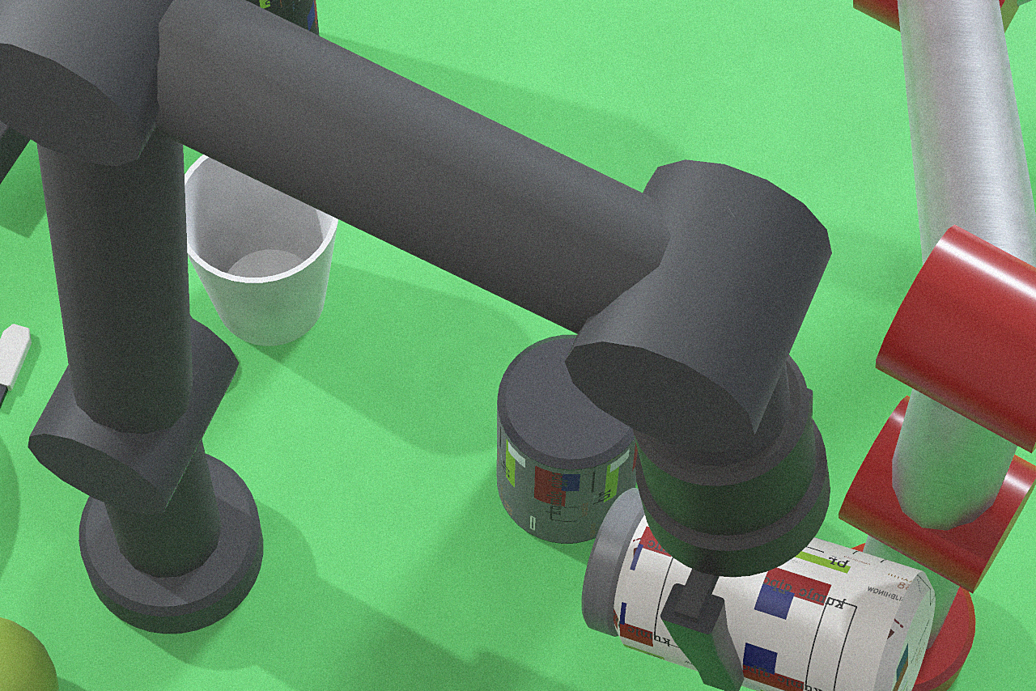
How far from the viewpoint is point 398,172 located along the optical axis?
3.213ft

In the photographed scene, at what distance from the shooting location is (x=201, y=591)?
1.461 meters

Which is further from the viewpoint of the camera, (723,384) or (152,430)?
(152,430)

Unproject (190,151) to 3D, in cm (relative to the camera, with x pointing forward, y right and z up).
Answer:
(160.8, -18.4, 10.9)

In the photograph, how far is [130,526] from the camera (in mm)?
1405

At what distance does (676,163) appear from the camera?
1.012 metres

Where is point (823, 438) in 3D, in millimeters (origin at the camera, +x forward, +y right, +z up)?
(1538, 164, -50)

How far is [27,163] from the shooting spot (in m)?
1.604

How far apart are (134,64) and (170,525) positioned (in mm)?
476

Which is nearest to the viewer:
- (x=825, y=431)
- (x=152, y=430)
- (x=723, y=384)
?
(x=723, y=384)

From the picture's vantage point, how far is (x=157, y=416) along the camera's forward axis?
128.2 centimetres

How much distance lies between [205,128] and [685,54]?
2.273 feet

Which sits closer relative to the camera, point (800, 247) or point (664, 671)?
point (800, 247)

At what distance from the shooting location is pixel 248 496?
148.5 cm

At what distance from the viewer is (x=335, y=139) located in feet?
3.207

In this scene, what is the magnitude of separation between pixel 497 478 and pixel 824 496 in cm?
41.5

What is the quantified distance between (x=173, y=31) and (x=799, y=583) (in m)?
0.381
